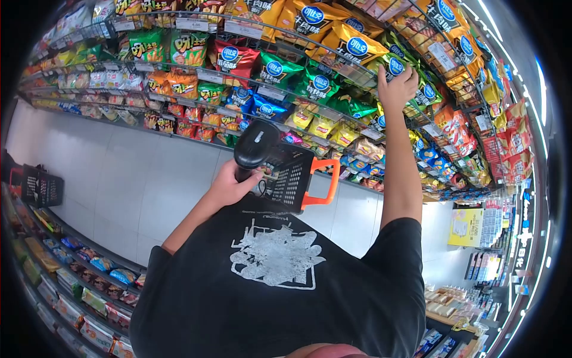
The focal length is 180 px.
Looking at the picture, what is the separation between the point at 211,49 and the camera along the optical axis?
22.10 inches

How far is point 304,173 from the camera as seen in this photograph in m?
1.10

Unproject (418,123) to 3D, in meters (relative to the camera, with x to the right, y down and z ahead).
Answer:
(0.615, -0.241, 0.615)

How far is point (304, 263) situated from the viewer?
0.933 feet

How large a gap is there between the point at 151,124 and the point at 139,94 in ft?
1.49

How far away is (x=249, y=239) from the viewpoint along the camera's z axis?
33.4 cm

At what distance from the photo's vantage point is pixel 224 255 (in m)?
0.27

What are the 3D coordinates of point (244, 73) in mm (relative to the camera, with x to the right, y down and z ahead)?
(-127, -373, 574)

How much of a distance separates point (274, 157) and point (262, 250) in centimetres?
114.4

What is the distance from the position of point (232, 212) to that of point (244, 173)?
0.354ft

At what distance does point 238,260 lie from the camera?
0.26 m

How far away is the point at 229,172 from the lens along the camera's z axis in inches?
14.07

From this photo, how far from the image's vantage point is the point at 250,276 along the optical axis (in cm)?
23.7

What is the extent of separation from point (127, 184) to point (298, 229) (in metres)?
1.58

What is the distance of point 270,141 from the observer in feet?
1.09

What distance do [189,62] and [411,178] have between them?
2.513 ft

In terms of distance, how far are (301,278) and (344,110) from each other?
0.60 meters

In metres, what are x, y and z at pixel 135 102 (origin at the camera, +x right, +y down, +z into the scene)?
(-0.933, -0.486, 0.830)

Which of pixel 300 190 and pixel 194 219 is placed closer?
pixel 194 219
